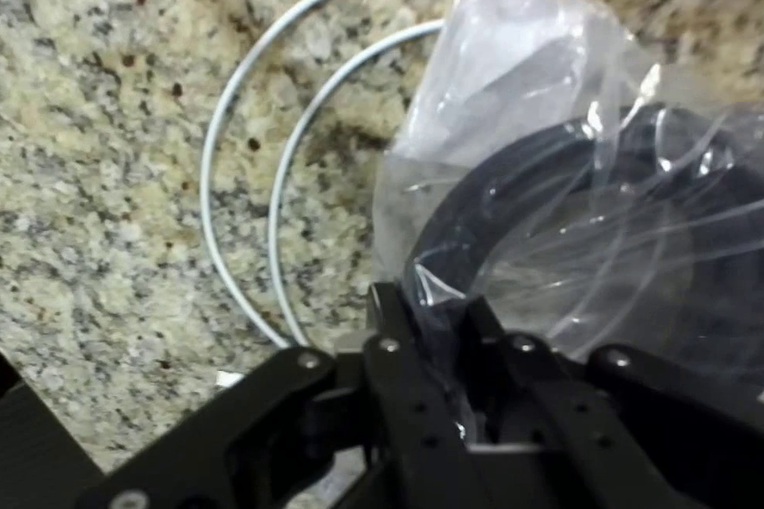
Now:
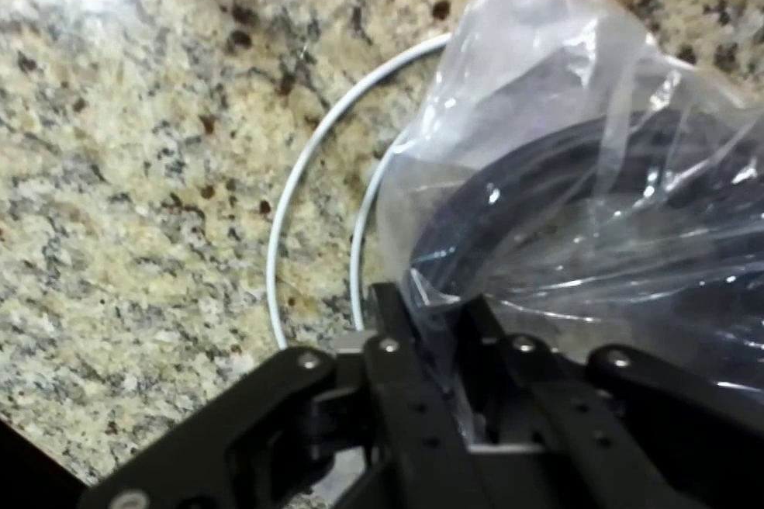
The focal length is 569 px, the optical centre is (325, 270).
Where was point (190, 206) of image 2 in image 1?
[112, 69]
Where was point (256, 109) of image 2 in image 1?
out of view
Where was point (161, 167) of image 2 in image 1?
[92, 23]
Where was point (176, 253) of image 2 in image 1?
[90, 110]
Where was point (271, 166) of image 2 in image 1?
[193, 51]
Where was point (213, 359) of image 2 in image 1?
[105, 222]
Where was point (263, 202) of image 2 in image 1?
[179, 84]
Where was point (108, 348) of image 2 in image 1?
[9, 186]
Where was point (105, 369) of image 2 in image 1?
[2, 205]
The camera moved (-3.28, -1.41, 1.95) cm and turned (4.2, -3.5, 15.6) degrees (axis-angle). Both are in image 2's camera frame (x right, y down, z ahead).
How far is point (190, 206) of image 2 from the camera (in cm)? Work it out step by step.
Same point in image 1: (112, 69)
Lens distortion: small
Without the rotation = (112, 69) rotated by (-4.2, 3.5, -15.6) degrees = (116, 175)
Shift in x = 116 - 190 = -74 px
Pixels from centre = 116 - 325 = -209 px
Depth = (focal length * move right - pixels from centre * move ahead) / shift = (569 * (-3.28) - (-209) * 1.95) / (-74) = (-1866.32 - (-407.55)) / (-74) = -1458.77 / (-74) = 19.7 cm
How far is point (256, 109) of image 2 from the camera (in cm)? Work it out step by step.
Same point in image 1: out of view, so can't triangulate
Depth ≈ 18.1 cm
